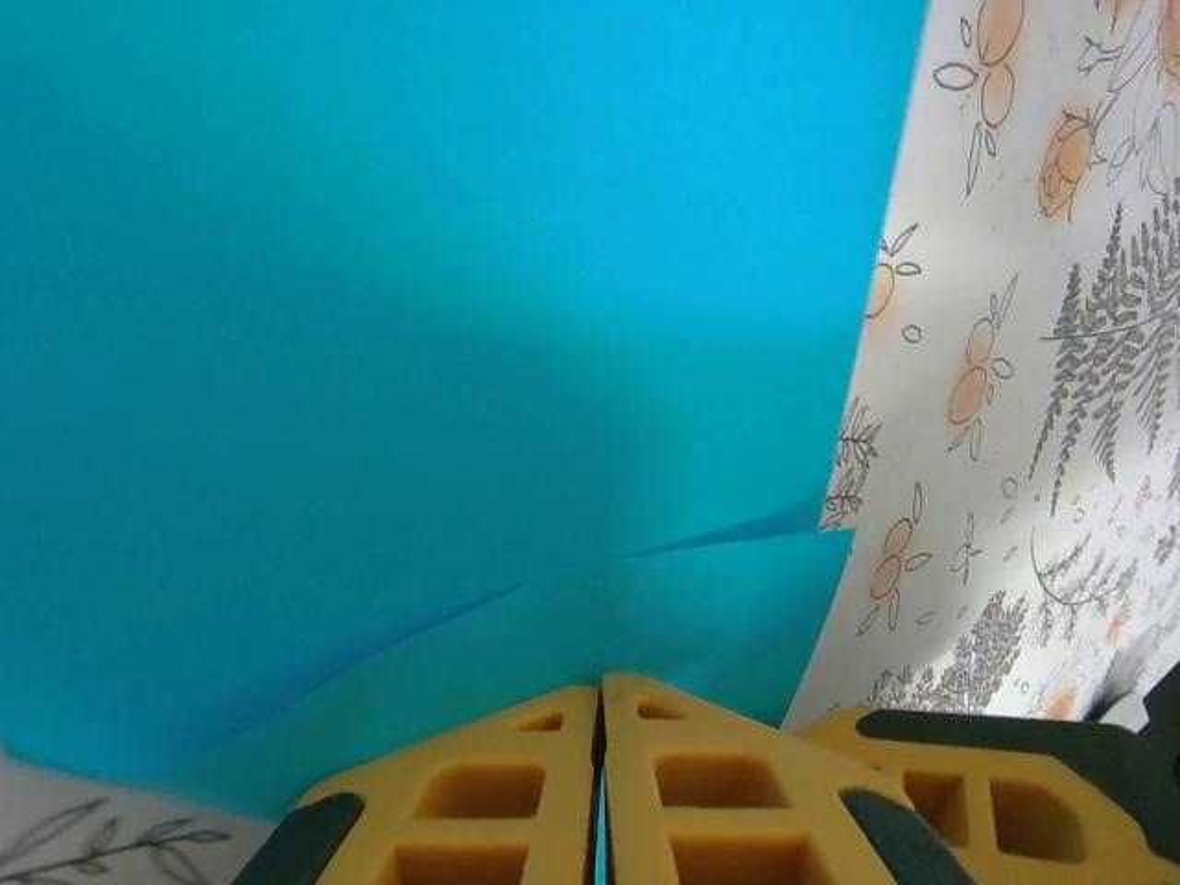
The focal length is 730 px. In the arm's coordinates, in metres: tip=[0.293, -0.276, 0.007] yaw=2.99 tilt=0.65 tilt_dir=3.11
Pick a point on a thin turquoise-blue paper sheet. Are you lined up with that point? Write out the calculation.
Thin turquoise-blue paper sheet: pixel (415, 314)
Spot straight below the gripper: (594, 711)
Gap right in the image ≈ -0.018 m
Gap up in the image ≈ 0.055 m
Image right, in the arm's axes = (cos(yaw), sin(yaw)) = (cos(2.99), sin(2.99)) = (-0.989, 0.151)
Image up, in the arm's axes = (-sin(yaw), cos(yaw)) = (-0.151, -0.989)
Move = gap right × image right + gap up × image up = -0.018 × (-0.989, 0.151) + 0.055 × (-0.151, -0.989) = (0.009, -0.057) m
New position = tip + move = (0.293, -0.276) + (0.009, -0.057) = (0.302, -0.333) m
Distance to move = √(0.009² + (-0.057)²) = 0.058 m
Lined up (within 0.02 m)? 0.058 ≥ 0.02, so no
